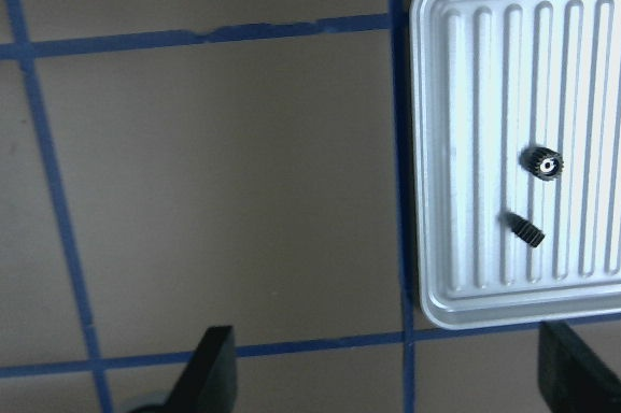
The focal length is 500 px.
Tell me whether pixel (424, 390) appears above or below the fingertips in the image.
Pixel (424, 390) appears below the fingertips in the image.

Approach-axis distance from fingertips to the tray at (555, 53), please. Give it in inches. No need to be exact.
Looks like 7 in.

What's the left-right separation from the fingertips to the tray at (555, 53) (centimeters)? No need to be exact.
Looks like 13 cm right.

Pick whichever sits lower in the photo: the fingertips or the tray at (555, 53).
In the photo, the fingertips appear lower than the tray at (555, 53).

